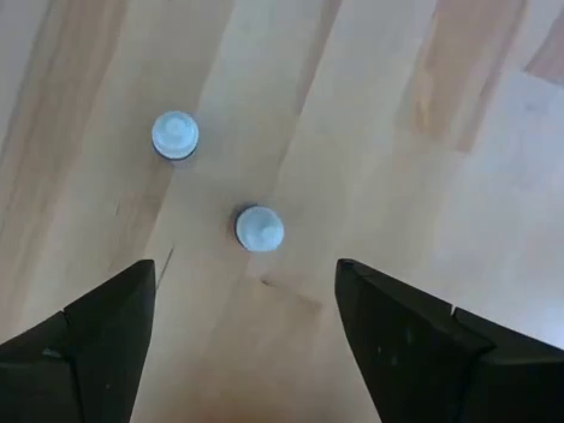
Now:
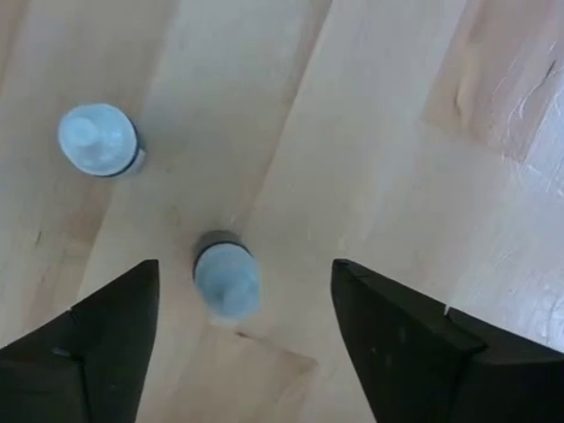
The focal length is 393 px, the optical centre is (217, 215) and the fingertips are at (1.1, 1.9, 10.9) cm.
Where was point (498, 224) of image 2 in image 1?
[453, 204]
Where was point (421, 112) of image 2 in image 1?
[393, 118]
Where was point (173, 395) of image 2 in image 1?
[214, 331]
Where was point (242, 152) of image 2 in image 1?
[266, 146]
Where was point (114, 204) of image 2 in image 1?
[173, 184]
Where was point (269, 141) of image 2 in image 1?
[285, 139]
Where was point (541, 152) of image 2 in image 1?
[482, 149]
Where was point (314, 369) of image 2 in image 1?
[321, 310]
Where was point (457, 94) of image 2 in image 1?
[419, 104]
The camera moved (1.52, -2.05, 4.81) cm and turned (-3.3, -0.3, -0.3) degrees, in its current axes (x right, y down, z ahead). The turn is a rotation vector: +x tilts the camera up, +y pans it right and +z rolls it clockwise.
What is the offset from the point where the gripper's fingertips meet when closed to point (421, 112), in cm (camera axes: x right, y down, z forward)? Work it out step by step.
Match in image 1: (393, 118)
Lens distortion: small
With the camera's turn undone = (393, 118) rotated by (3.3, 0.3, 0.3) degrees = (399, 94)
Shift in x = 399 - 421 = -22 px
Pixels from centre = 399 - 217 = 182 px
Depth = (focal length · move right - pixels from centre · move ahead) / shift = (393 · 1.52 - 182 · 4.81) / (-22) = (597.36 - 875.42) / (-22) = -278.06 / (-22) = 12.6 cm
Right of the camera = (x - centre x) · depth / focal length = (421 - 217) · 12.6 / 393 = 6.5 cm
Down from the camera = (y - centre y) · depth / focal length = (112 - 215) · 12.6 / 393 = -3.3 cm
Offset = (right, down, depth) - fingertips = (6.5, -3.3, 12.6) - (1.1, 1.9, 10.9) = (5.4, -5.2, 1.7) cm
Would closing now pinch that exact spot? no
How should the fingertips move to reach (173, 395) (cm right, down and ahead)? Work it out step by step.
Match in image 1: (214, 331)
Lens distortion: small
With the camera's turn undone = (214, 331) rotated by (3.3, 0.3, 0.3) degrees = (216, 307)
Shift in y = 307 - 395 = -88 px
Pixels from centre = 307 - 215 = 92 px
Depth = (focal length · move down - pixels from centre · move ahead) / shift = (393 · (-2.05) - 92 · 4.81) / (-88) = (-805.65 - 442.52) / (-88) = -1248.17 / (-88) = 14.2 cm
Right of the camera = (x - centre x) · depth / focal length = (173 - 217) · 14.2 / 393 = -1.6 cm
Down from the camera = (y - centre y) · depth / focal length = (395 - 215) · 14.2 / 393 = 6.5 cm
Offset = (right, down, depth) - fingertips = (-1.6, 6.5, 14.2) - (1.1, 1.9, 10.9) = (-2.7, 4.6, 3.3) cm
Would closing now pinch that exact spot? no
